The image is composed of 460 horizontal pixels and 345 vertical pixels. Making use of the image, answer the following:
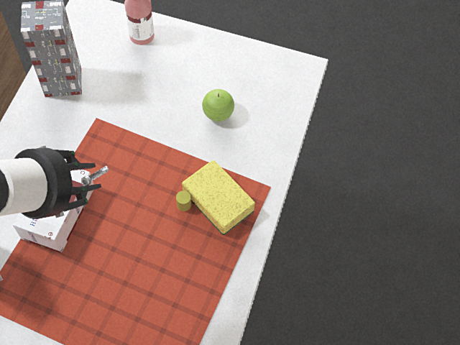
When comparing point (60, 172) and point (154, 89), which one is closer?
point (60, 172)

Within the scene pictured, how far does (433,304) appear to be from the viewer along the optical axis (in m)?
1.994

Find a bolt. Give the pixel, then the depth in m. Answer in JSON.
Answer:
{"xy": [88, 179], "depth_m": 0.885}

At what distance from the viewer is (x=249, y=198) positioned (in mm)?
1156

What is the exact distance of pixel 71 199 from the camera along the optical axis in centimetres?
111.9

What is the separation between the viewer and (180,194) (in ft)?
3.808

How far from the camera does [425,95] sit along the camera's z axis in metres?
2.338

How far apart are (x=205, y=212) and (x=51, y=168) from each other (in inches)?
16.11

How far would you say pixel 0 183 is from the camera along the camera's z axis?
74.2 centimetres

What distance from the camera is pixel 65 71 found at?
4.006 ft

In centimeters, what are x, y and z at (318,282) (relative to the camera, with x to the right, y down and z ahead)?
(26.1, 32.2, 201.6)

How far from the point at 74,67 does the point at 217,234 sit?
392 millimetres

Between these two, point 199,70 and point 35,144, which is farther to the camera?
point 199,70

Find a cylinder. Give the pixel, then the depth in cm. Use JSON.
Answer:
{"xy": [183, 200], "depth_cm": 115.5}

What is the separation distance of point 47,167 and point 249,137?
52.6 cm

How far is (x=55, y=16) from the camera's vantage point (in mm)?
1133

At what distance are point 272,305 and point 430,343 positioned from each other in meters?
0.456

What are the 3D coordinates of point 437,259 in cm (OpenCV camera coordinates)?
(62.3, 26.2, 206.0)

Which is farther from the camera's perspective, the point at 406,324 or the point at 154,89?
the point at 406,324
